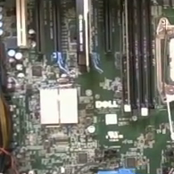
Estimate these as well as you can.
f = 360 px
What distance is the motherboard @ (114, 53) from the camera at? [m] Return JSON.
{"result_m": 0.446}
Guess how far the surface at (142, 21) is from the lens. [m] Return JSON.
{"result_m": 0.447}
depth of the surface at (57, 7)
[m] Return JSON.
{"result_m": 0.449}
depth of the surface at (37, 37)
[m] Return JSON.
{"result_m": 0.437}
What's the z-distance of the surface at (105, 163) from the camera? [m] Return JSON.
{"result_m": 0.433}
